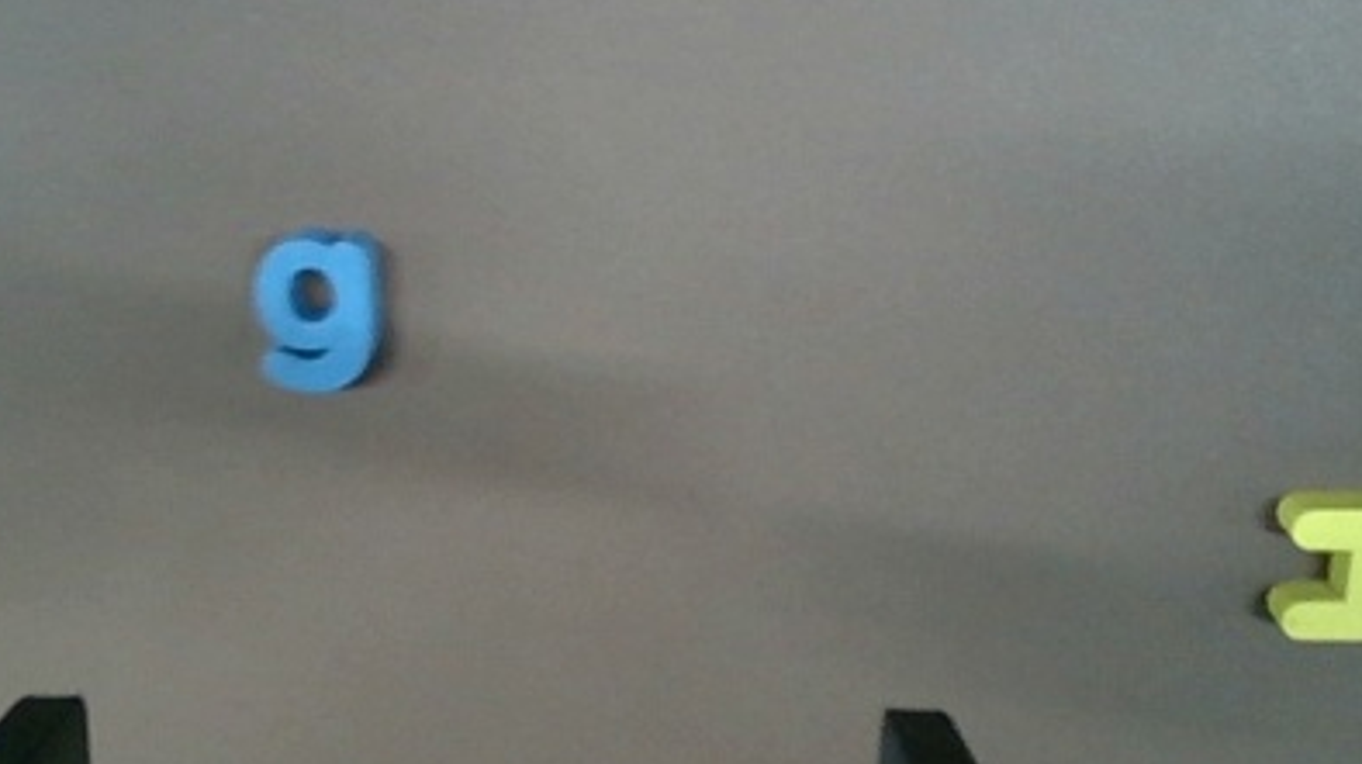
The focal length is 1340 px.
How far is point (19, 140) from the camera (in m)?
0.27
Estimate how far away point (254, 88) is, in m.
0.26
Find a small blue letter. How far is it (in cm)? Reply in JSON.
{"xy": [319, 285], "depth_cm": 27.3}
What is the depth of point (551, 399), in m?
0.28
